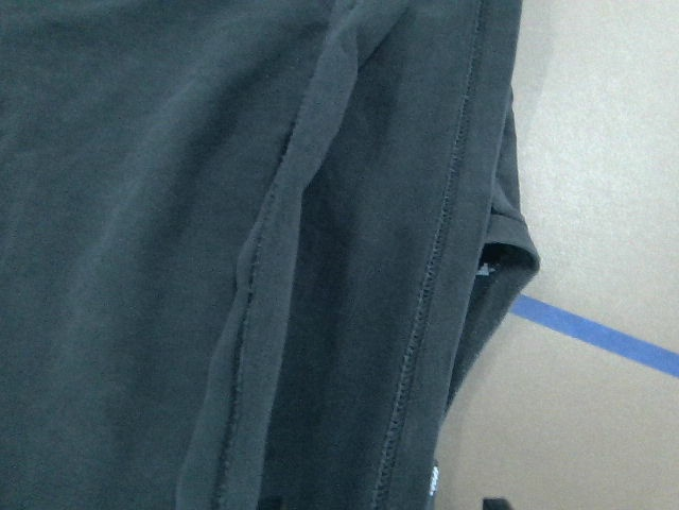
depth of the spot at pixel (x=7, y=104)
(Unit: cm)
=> 24.0 centimetres
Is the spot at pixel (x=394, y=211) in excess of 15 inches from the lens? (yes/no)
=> No
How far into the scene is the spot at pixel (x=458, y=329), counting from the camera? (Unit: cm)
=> 20.5 centimetres
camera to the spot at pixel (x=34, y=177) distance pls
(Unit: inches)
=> 9.0 inches
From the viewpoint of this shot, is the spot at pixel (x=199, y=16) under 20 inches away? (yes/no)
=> Yes
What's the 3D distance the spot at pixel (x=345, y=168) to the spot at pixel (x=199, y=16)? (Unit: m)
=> 0.115 metres
